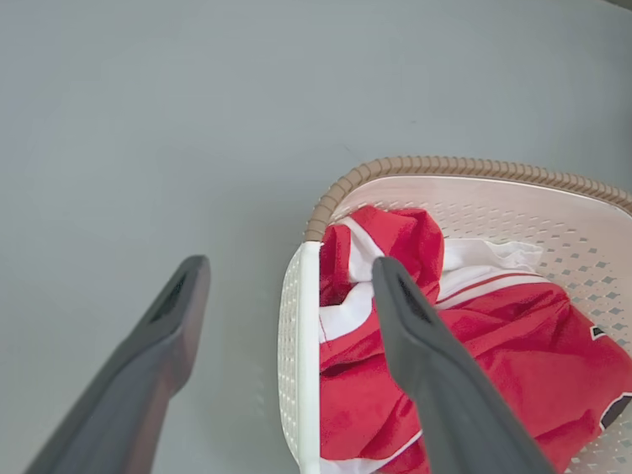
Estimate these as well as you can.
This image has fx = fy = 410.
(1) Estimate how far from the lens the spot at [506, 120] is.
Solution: 48.8 cm
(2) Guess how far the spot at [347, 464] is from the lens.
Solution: 27.4 cm
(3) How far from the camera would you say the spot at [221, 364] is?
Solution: 32.6 cm
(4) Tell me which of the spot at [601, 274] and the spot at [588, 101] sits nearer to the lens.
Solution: the spot at [601, 274]
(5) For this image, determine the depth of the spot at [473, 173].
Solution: 28.3 cm
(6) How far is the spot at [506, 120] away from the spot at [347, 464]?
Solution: 40.5 cm
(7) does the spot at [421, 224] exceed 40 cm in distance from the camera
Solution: no
